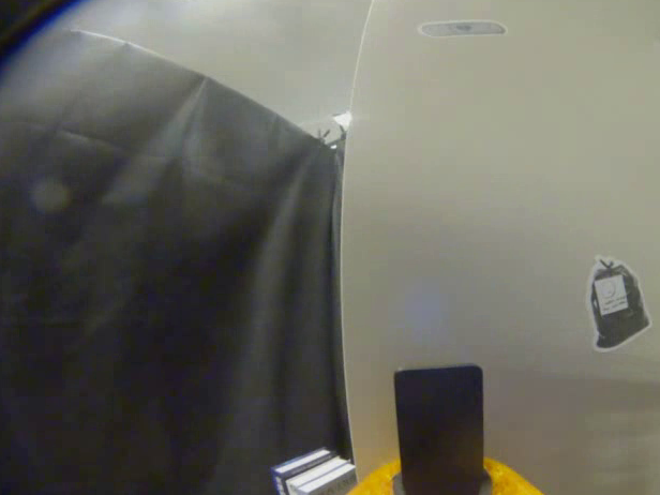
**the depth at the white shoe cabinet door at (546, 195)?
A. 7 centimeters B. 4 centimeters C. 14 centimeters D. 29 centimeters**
C

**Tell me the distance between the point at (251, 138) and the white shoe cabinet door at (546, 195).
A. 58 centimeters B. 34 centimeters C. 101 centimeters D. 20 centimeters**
C

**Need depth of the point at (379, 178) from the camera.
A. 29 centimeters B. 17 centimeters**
B

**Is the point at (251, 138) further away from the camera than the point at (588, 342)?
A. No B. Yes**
B

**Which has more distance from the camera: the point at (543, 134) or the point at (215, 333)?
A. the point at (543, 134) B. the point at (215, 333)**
B

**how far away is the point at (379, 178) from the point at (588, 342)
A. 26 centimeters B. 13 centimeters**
B

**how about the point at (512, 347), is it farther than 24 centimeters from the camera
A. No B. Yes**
A

